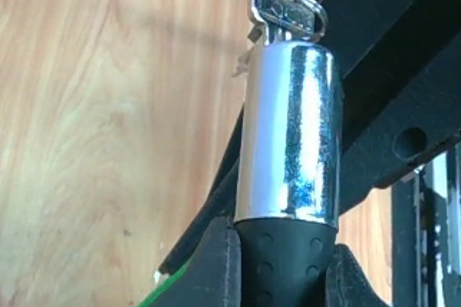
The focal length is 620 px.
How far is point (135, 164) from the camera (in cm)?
32.2
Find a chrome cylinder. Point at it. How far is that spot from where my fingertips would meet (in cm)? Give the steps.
Where the fingertips would meet: pixel (290, 248), depth: about 14.9 cm
Chrome cylinder: pixel (293, 92), depth: about 12.6 cm
Ahead = object depth - fingertip depth = 12.6 - 14.9 = -2.3 cm
Right of the fingertips: about 0.1 cm
Down from the fingertips: about -3.5 cm
Straight-line distance = sqrt(ahead^2 + right^2 + down^2) = sqrt((-2.3)^2 + 0.1^2 + (-3.5)^2) = 4.2 cm
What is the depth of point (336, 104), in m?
0.13
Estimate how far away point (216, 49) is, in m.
0.37
